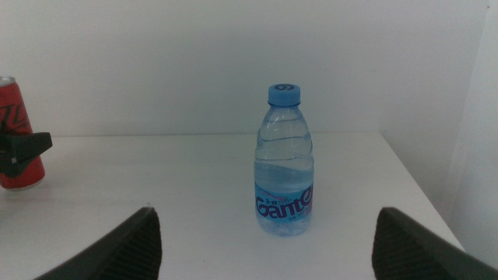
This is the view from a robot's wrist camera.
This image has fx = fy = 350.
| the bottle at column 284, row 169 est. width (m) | 0.061 |
